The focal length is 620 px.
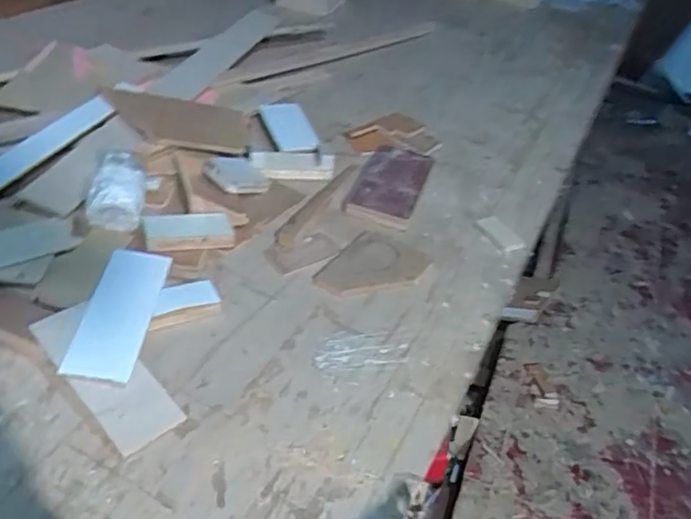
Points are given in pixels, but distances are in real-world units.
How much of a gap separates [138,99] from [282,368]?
0.536 metres

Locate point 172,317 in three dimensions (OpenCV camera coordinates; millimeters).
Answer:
(-182, 61, 650)

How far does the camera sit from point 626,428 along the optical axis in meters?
1.337

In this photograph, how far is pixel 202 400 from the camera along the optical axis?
589 mm

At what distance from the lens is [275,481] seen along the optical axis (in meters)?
0.534

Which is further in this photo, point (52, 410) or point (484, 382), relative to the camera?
point (484, 382)

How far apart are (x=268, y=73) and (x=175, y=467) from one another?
32.60 inches

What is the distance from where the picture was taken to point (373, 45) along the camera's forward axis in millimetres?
1355

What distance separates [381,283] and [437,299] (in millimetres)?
70

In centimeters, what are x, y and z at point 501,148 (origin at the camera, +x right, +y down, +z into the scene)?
(26.9, -19.0, 106.3)

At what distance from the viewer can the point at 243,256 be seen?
75.2 cm

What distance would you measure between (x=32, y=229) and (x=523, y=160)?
0.755m

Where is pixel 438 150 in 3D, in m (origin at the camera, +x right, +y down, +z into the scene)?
(0.153, -0.180, 1.018)

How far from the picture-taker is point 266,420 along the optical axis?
578 millimetres

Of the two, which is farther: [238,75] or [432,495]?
[432,495]

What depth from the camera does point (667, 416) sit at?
138.3cm

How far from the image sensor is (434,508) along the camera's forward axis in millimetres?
1259

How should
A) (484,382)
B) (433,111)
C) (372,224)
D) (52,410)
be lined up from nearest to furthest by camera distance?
1. (52,410)
2. (372,224)
3. (433,111)
4. (484,382)

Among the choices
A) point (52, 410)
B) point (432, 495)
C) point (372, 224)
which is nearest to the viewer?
point (52, 410)

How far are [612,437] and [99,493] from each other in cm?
113.8

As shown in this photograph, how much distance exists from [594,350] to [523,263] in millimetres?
846

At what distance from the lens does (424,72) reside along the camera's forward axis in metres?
1.287

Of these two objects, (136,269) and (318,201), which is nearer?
(136,269)
